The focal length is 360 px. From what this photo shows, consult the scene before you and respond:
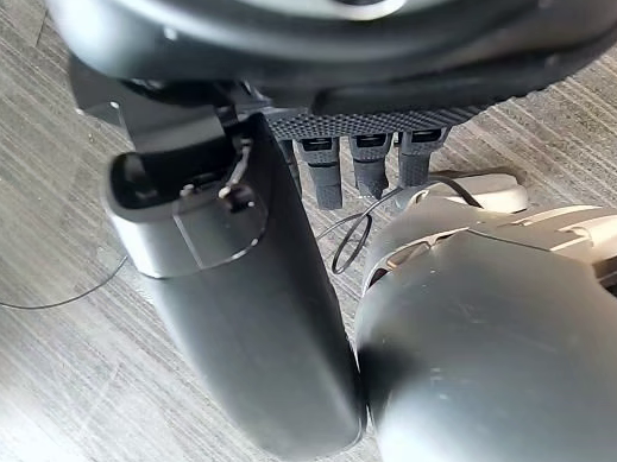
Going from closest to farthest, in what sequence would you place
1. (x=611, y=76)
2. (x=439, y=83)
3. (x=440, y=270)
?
1. (x=439, y=83)
2. (x=440, y=270)
3. (x=611, y=76)

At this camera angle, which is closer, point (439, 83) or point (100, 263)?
point (439, 83)

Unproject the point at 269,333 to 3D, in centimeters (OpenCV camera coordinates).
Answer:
(-0.8, 2.1, 7.5)

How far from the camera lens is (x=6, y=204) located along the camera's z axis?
89.3 cm

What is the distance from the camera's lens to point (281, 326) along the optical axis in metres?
0.075

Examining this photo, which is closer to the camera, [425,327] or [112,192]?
[112,192]

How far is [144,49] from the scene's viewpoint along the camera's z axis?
0.049 meters

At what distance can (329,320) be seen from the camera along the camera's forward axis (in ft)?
0.271

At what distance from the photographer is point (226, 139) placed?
62 millimetres

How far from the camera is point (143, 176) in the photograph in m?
0.065

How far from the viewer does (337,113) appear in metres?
0.065

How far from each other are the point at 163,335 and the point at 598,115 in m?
0.960

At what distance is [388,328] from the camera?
10.3 centimetres

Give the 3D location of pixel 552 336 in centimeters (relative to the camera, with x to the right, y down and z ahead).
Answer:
(5.6, 2.4, 8.0)

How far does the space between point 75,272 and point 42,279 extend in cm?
11.9

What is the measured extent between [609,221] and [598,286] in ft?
0.184

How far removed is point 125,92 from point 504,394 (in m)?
0.088

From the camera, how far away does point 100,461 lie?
1032 mm

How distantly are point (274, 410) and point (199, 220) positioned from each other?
0.172 ft

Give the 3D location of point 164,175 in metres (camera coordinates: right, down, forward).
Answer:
(-0.025, -0.010, 0.065)

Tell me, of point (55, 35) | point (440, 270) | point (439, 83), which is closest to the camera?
point (439, 83)

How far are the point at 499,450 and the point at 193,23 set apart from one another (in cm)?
8.5

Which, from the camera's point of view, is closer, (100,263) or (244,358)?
(244,358)
